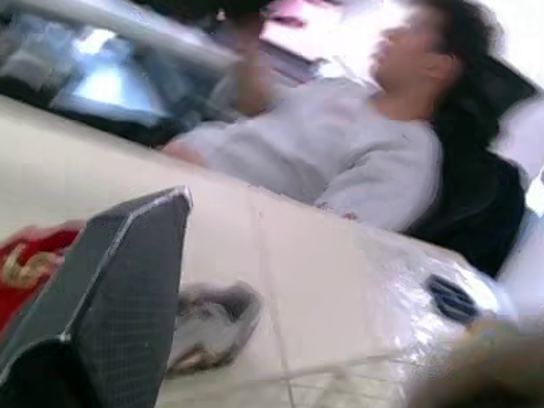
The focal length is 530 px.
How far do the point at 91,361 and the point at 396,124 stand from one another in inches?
39.72

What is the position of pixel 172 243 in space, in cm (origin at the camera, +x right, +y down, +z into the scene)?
(-1.8, 0.7, 9.9)

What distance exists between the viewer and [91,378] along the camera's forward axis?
6.6 cm

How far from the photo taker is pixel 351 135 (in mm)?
1022

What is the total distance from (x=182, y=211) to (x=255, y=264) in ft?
1.773

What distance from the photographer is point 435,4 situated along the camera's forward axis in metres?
0.970

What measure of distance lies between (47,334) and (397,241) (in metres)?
0.883

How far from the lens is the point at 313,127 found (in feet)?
3.390

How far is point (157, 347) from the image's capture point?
0.287 ft

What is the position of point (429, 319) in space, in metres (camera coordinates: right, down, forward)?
(0.222, 0.162, 0.723)

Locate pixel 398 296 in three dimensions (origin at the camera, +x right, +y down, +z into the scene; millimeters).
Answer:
(183, 132, 742)

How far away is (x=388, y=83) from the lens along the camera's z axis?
1026mm

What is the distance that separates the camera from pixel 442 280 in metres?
0.855

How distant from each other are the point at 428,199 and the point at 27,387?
0.957 m

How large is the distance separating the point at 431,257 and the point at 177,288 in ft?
2.864

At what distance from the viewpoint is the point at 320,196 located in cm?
102.0

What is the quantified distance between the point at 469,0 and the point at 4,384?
41.63 inches

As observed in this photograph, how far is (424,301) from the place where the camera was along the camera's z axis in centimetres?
76.3
